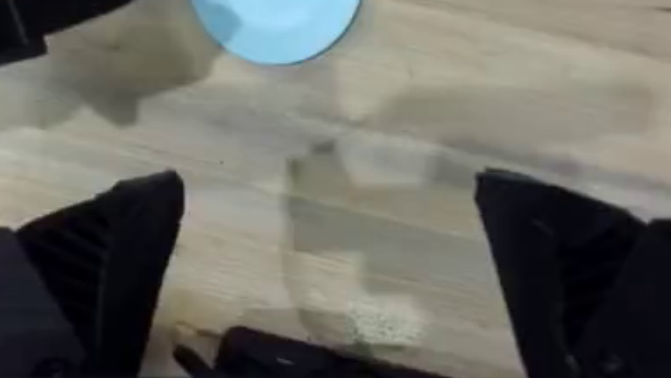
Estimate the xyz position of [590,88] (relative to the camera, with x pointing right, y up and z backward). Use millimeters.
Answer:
(168, 67, -424)

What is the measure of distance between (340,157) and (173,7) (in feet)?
0.50

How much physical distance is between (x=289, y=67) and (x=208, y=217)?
0.12 m

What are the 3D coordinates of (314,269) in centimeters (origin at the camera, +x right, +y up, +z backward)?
(-1.5, -5.5, -44.9)

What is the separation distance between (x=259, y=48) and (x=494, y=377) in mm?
276

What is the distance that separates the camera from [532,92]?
0.43 metres

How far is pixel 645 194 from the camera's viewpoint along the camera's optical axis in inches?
17.03

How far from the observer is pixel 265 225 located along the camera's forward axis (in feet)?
1.47

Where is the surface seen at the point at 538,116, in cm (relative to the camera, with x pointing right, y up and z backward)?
(13.4, 4.8, -42.8)

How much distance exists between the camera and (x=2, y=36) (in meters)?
0.24

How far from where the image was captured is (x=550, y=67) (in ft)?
1.39

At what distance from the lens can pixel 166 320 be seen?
459mm

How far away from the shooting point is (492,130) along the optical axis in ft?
1.41

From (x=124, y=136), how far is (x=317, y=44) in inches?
5.85

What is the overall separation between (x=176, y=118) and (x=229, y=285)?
122mm

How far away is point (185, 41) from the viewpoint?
431mm

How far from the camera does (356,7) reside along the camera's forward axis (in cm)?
41.6

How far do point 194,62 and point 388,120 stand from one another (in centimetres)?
13.8
